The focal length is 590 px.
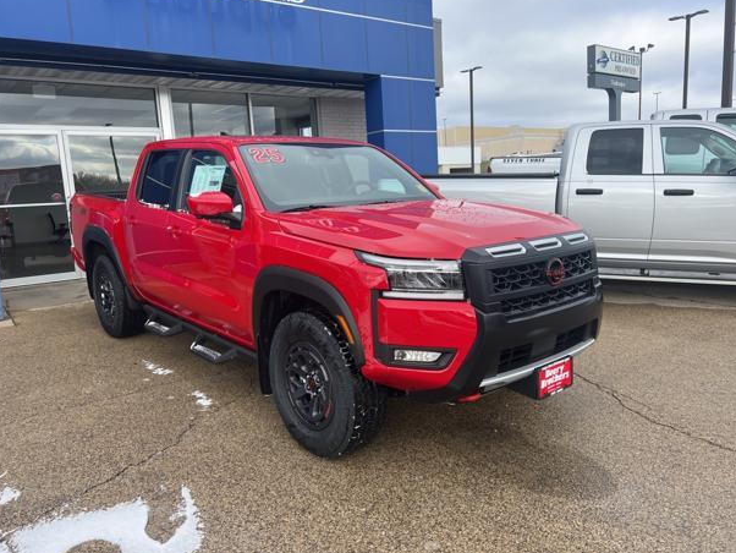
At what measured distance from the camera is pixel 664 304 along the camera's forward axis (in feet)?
22.2

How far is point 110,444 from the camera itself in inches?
142

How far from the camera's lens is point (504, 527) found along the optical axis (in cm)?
268

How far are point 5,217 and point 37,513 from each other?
7.41m

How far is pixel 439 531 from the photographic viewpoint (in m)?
2.66

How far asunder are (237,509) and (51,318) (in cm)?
522

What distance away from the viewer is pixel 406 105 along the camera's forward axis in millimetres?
11476

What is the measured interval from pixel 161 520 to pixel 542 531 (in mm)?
1769

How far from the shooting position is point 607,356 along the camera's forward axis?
499 cm

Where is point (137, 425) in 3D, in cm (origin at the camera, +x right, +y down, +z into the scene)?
(-151, 98, 386)

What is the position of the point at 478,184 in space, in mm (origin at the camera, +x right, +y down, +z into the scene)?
(1364, -1139, 7250)

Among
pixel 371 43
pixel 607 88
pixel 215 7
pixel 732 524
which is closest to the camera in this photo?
pixel 732 524

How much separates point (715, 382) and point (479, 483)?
240cm

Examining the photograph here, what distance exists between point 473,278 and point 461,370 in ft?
1.40

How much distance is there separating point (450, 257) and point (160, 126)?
28.9 ft

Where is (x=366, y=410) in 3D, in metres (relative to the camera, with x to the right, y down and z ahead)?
(-0.01, 0.69, 3.03)

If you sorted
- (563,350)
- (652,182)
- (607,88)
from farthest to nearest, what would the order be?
(607,88) > (652,182) > (563,350)

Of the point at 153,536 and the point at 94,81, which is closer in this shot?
the point at 153,536

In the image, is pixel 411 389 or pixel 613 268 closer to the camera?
pixel 411 389

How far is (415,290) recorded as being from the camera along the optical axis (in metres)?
2.76

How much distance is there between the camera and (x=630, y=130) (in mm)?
6727

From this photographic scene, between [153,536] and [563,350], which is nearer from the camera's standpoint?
[153,536]

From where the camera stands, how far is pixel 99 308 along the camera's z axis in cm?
601
